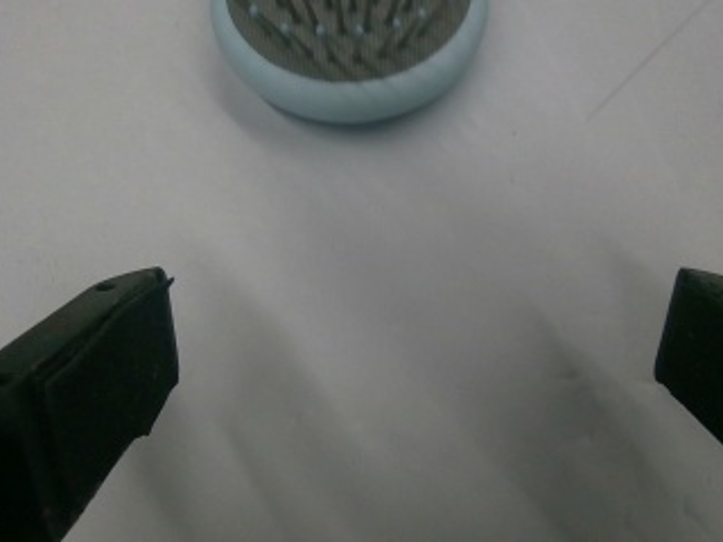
Estimate the camera's range to pixel 371,464.
1: 6.1 centimeters
2: 10.4 centimeters
=> 2
How far is pixel 263,213 from where the picture was taken?
1: 6.0 centimeters
2: 25.0 centimeters
3: 12.2 centimeters
4: 2.9 centimeters
=> 3
What distance is pixel 251,107 from the camera at?
1: 4.9 centimeters
2: 3.0 centimeters
3: 8.0 centimeters
4: 13.1 centimeters
=> 4
I want to know how far pixel 687,443 is from the camera.
1: 10.3 centimeters
2: 50.6 centimeters
3: 29.7 centimeters
4: 17.5 centimeters
=> 1
